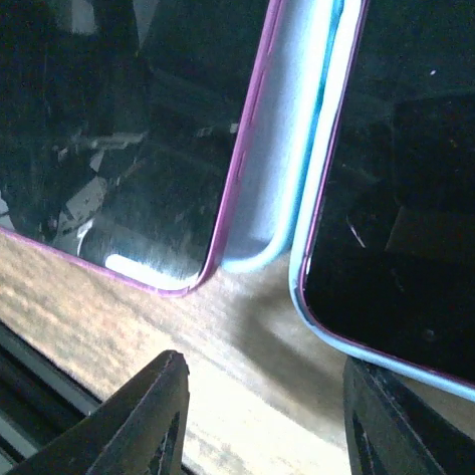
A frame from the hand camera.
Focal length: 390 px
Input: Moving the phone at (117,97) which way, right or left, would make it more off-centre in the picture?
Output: Left.
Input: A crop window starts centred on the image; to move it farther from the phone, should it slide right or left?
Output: Right.
